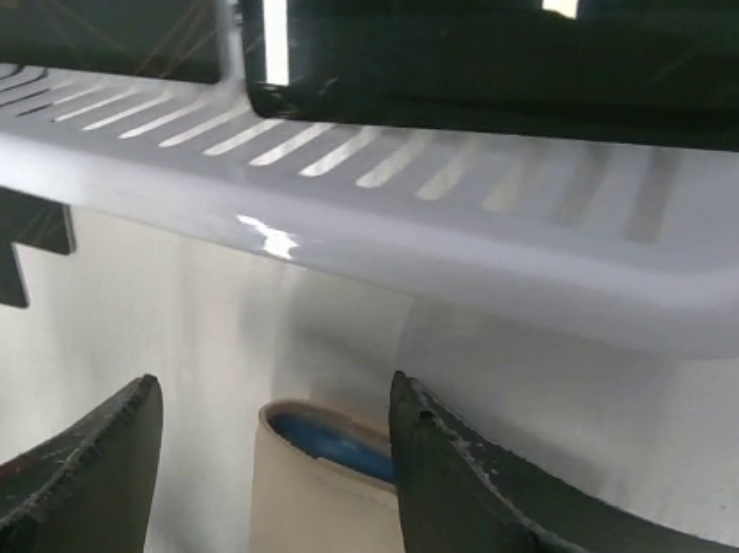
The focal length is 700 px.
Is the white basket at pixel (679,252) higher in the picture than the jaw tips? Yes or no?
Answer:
yes
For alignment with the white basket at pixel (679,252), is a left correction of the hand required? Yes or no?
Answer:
no
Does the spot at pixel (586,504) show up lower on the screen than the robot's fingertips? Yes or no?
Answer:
yes
